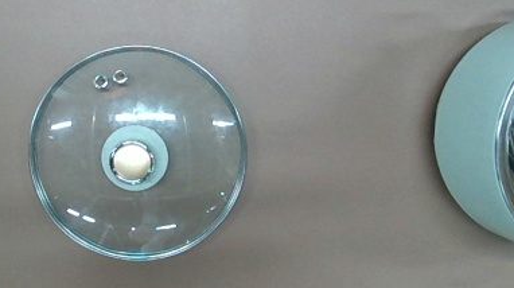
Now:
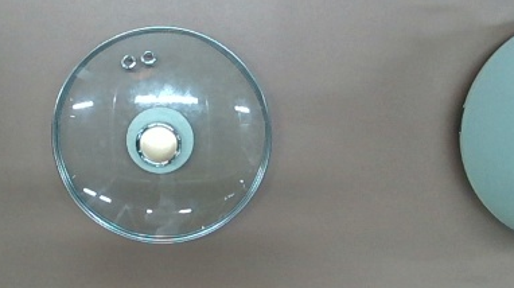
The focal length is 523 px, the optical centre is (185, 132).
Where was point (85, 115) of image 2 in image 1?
[61, 136]
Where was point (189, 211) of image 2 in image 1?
[173, 227]
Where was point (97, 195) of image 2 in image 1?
[80, 215]
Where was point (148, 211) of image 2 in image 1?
[132, 229]
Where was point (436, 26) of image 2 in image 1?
[405, 33]
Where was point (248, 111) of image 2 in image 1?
[222, 124]
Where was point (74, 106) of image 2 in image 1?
[51, 128]
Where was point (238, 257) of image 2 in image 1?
[221, 271]
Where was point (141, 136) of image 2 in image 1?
[115, 155]
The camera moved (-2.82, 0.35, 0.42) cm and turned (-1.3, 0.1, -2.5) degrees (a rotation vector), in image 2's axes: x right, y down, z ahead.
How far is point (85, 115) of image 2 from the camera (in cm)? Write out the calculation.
In image 1: (61, 136)
Lens distortion: small
With the camera's turn undone = (61, 136) rotated by (1.3, -0.1, 2.5) degrees = (60, 119)
Parallax in x = 60 - 85 = -25 px
Pixels from centre = 60 - 185 = -125 px
Depth = (focal length × move right - pixels from centre × move ahead) / parallax = (523 × (-2.82) - (-125) × 0.42) / (-25) = (-1474.86 - (-52.5)) / (-25) = -1422.36 / (-25) = 56.9 cm
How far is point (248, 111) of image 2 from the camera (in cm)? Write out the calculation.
In image 1: (222, 124)
Lens distortion: small
With the camera's turn undone = (222, 124) rotated by (1.3, -0.1, 2.5) degrees = (222, 114)
Parallax in x = 222 - 248 = -26 px
Pixels from centre = 222 - 185 = 37 px
Depth = (focal length × move right - pixels from centre × move ahead) / parallax = (523 × (-2.82) - 37 × 0.42) / (-26) = (-1474.86 - 15.54) / (-26) = -1490.4 / (-26) = 57.3 cm
